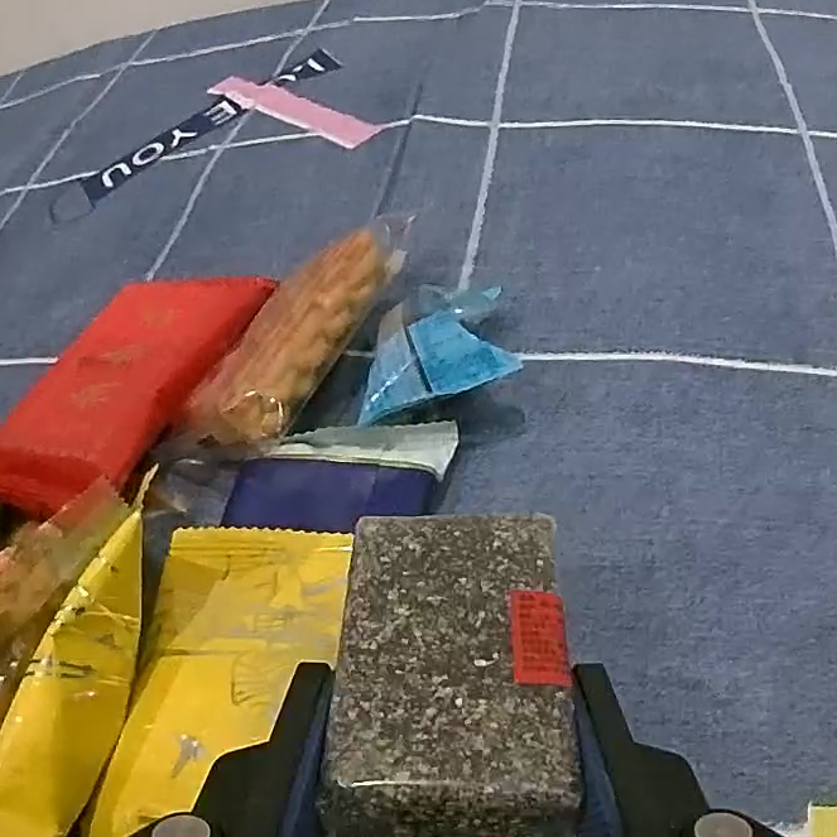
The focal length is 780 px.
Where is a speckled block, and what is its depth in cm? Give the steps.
Position in the image: (453, 703)
Edge pixels: (330, 710), (571, 700)
Apparent size = √((571 - 330)² + (710 - 700)²) = 241 px
Actual size ≈ 3.3 cm
Depth = focal length × actual size / apparent size = 780 × 3.3 / 241 = 10.7 cm
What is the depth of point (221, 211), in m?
0.29
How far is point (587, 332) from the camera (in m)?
0.22
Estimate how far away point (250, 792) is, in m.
0.08
